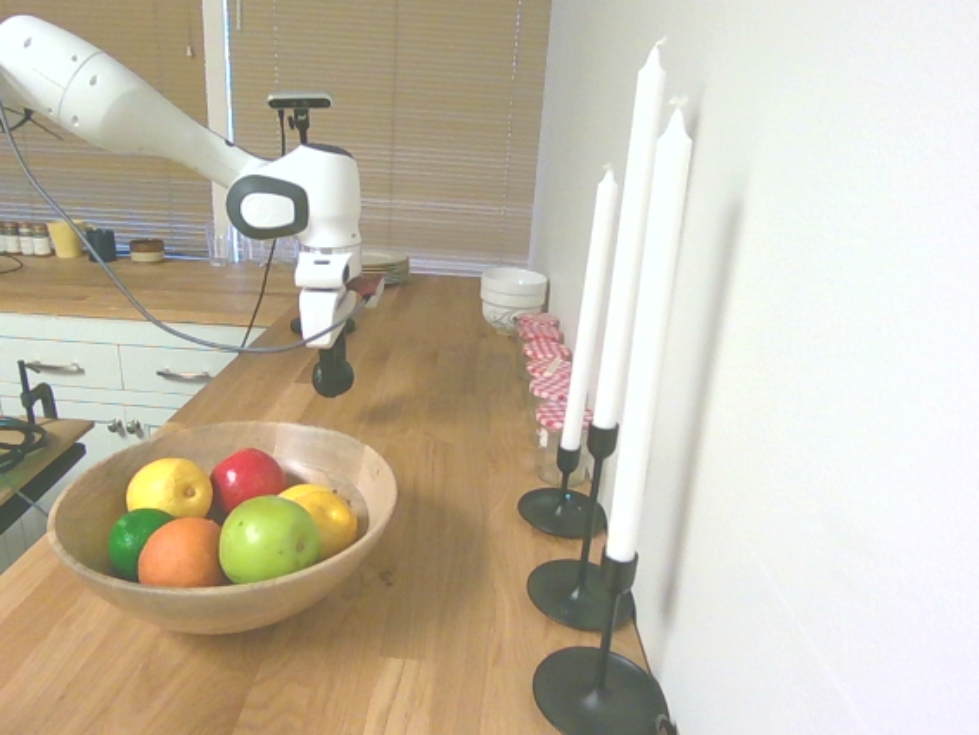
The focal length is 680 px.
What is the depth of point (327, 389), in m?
0.988
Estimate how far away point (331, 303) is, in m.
0.878
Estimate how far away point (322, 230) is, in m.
0.899
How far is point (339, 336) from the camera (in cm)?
101.9
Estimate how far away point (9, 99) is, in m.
0.828
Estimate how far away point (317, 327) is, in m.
0.884
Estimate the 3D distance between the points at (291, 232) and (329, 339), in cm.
15.0
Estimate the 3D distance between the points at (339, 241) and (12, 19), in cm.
45.5
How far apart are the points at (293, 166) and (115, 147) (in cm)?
22.8
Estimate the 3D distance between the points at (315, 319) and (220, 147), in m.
0.297
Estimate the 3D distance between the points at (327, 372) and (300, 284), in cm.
15.1
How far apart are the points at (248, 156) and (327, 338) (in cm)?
30.7
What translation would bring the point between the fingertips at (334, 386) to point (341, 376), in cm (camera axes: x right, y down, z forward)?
0.8, -1.5, 2.0
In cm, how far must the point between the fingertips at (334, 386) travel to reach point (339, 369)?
3.1
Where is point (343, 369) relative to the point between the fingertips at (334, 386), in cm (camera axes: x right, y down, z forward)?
1.1, -2.6, 1.5
